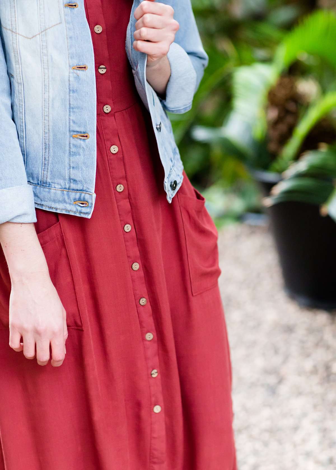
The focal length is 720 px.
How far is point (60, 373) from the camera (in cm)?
107.3
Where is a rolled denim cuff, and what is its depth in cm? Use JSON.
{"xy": [179, 80], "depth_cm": 113.7}
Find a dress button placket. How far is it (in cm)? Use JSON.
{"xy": [131, 254], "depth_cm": 110.2}
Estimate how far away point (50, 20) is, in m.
1.005
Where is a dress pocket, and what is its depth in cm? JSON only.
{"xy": [200, 241], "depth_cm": 118.6}
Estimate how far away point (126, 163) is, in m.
1.084
